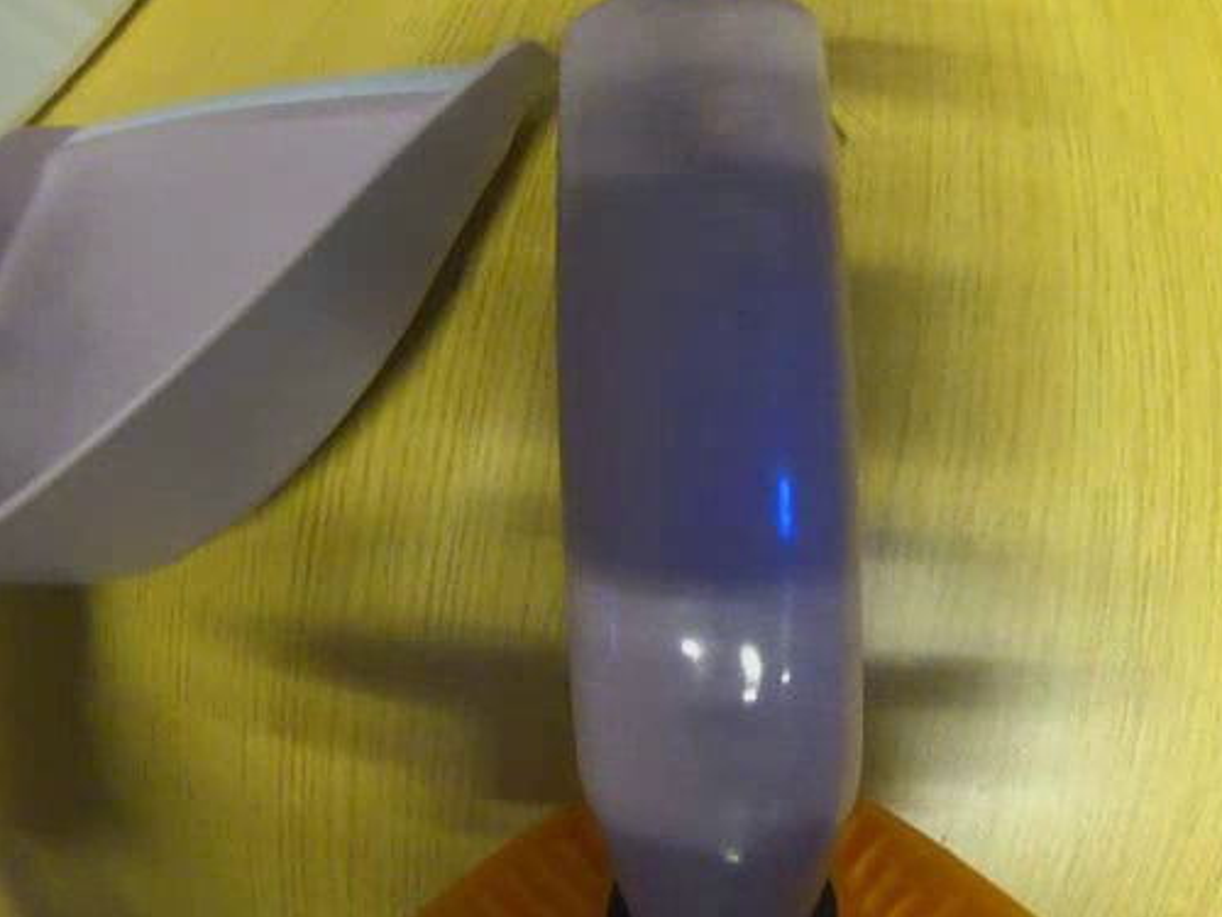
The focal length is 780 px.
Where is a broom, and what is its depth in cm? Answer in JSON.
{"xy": [700, 416], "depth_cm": 9.5}
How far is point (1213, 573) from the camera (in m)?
0.124
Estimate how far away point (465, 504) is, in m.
0.144
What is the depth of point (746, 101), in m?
0.097
